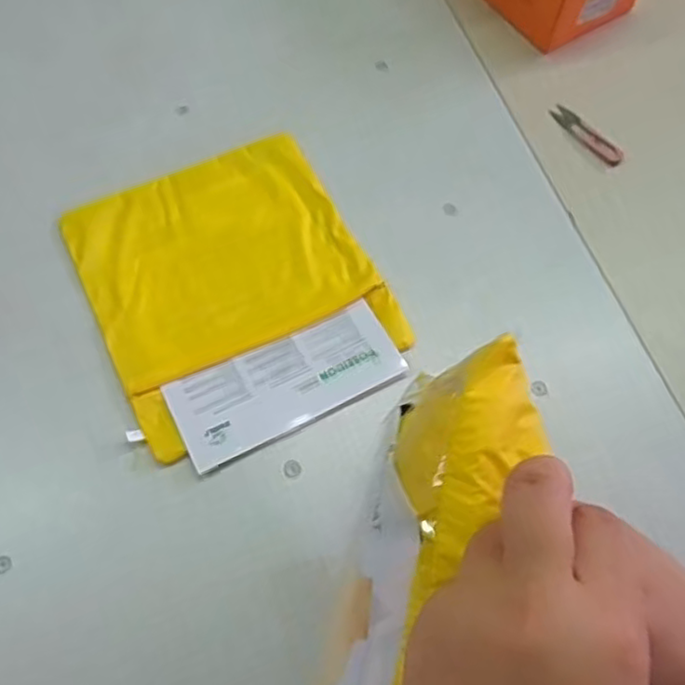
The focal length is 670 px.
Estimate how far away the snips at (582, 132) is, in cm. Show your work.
Endpoints: (553, 109), (621, 163)
True size ~ 9.5 cm
Size in the image = sqrt((621 - 553)**2 + (163 - 109)**2) = 87 px
Distance = focal length * true size / size in the image = 670 * 9.5 / 87 = 73.2 cm
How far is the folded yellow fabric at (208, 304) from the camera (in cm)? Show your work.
Endpoints: (110, 359), (357, 241)
True size ~ 26.9 cm
Size in the image = sqrt((357 - 110)**2 + (359 - 241)**2) = 274 px
Distance = focal length * true size / size in the image = 670 * 26.9 / 274 = 65.8 cm
